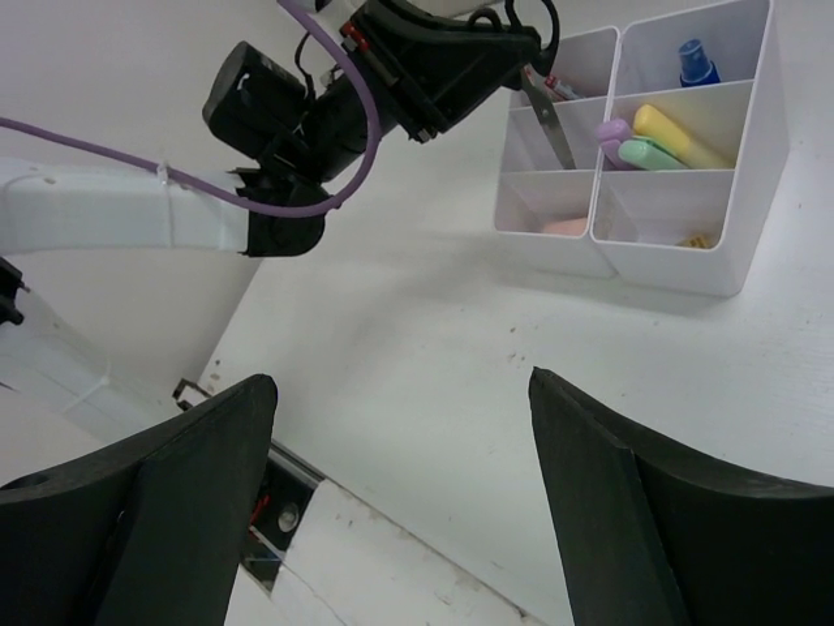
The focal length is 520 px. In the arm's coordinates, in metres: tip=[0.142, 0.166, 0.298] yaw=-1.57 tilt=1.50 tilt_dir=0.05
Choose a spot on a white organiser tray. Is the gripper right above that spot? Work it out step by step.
White organiser tray: at (641, 214)
Where the gripper would land: (674, 541)
Offset right in the picture ~ 0.051 m (as if seen from straight overhead; perspective puts the point's pixel left of the landing spot)
Offset up in the picture ~ 0.230 m
Picture right, in the arm's axes = (cos(yaw), sin(yaw)) = (cos(-1.57), sin(-1.57)) = (0.001, -1.000)
Picture up, in the arm's axes = (-sin(yaw), cos(yaw)) = (1.000, 0.001)
Move = offset right * picture right + offset up * picture up = 0.051 * (0.001, -1.000) + 0.230 * (1.000, 0.001) = (0.230, -0.051) m
Target = tip + move = (0.142, 0.166) + (0.230, -0.051) = (0.372, 0.115) m
Length of the move = sqrt(0.230**2 + (-0.051)**2) = 0.236 m
Lined up (within 0.02 m)? 0.236 >= 0.02, so no
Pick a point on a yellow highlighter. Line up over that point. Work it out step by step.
Yellow highlighter: at (653, 124)
Where the gripper would land: (674, 541)
Offset right in the picture ~ 0.085 m (as if seen from straight overhead; perspective puts the point's pixel left of the landing spot)
Offset up in the picture ~ 0.245 m
Picture right, in the arm's axes = (cos(yaw), sin(yaw)) = (cos(-1.57), sin(-1.57)) = (0.001, -1.000)
Picture up, in the arm's axes = (-sin(yaw), cos(yaw)) = (1.000, 0.001)
Move = offset right * picture right + offset up * picture up = 0.085 * (0.001, -1.000) + 0.245 * (1.000, 0.001) = (0.245, -0.085) m
Target = tip + move = (0.142, 0.166) + (0.245, -0.085) = (0.387, 0.081) m
Length of the move = sqrt(0.245**2 + (-0.085)**2) = 0.259 m
Lined up to begin with (within 0.02 m)? 0.259 >= 0.02, so no
